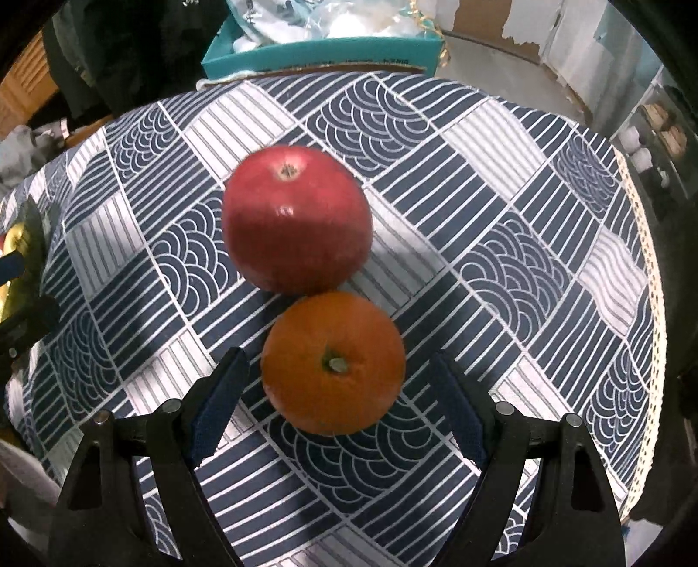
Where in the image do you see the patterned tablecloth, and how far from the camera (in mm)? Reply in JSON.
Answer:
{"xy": [502, 210], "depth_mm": 158}

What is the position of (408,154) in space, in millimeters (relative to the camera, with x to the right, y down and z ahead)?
(50, -89, 168)

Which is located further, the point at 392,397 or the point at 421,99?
the point at 421,99

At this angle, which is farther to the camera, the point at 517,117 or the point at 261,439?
the point at 517,117

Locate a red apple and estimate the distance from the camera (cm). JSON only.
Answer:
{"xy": [297, 218], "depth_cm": 9.8}

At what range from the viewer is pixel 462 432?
0.075m

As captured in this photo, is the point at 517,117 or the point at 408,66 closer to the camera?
the point at 517,117

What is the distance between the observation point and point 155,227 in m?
0.165

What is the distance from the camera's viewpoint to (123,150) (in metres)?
0.177

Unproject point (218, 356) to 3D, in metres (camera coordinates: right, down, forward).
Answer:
(-0.070, 0.044, 0.143)

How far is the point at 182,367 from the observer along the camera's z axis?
141 mm

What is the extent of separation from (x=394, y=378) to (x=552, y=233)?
0.538 feet

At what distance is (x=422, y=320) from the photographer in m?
0.146

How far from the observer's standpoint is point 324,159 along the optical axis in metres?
0.108

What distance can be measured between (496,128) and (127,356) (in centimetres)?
32.5

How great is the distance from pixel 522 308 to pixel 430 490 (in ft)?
0.404

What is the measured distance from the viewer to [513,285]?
14.5 cm

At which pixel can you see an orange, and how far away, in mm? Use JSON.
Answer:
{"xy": [334, 362], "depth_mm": 90}

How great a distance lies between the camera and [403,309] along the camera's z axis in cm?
14.9

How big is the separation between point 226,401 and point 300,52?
39.8 cm
